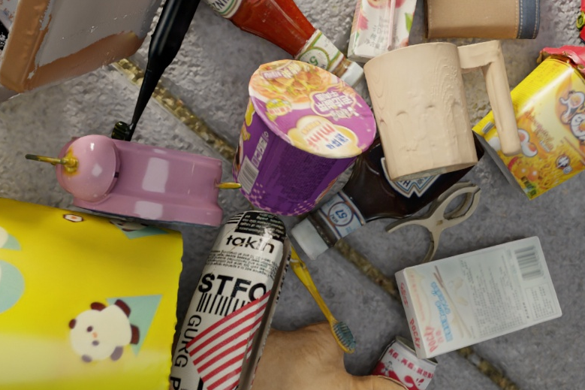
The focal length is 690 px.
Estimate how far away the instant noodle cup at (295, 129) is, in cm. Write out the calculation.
Opposite edges: (295, 60), (295, 216)
True size ≈ 13.4 cm
Size in pixels = 216 - 60 = 156 px
Depth = focal length * true size / size in pixels = 690 * 13.4 / 156 = 59.3 cm
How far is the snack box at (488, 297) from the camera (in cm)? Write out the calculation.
Opposite edges: (406, 317), (550, 273)
True size ≈ 14.6 cm
Size in pixels = sqrt((550 - 406)^2 + (317 - 273)^2) = 151 px
Depth = focal length * true size / size in pixels = 690 * 14.6 / 151 = 66.7 cm
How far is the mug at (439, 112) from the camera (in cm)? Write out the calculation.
Opposite edges: (375, 120), (510, 92)
True size ≈ 12.0 cm
Size in pixels = sqrt((510 - 375)^2 + (120 - 92)^2) = 138 px
Depth = focal length * true size / size in pixels = 690 * 12.0 / 138 = 60.0 cm
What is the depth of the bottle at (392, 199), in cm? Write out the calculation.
Opposite edges: (292, 238), (471, 166)
True size ≈ 18.3 cm
Size in pixels = sqrt((471 - 292)^2 + (238 - 166)^2) = 193 px
Depth = focal length * true size / size in pixels = 690 * 18.3 / 193 = 65.4 cm
